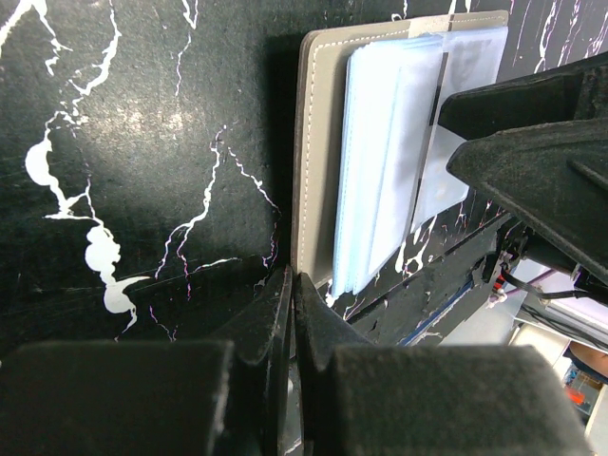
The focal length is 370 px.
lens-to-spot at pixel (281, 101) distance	11.6cm
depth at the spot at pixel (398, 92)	12.6cm
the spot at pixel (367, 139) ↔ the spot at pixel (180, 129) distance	5.9cm
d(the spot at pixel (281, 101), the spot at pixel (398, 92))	4.1cm
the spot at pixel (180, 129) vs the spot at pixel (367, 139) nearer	the spot at pixel (180, 129)
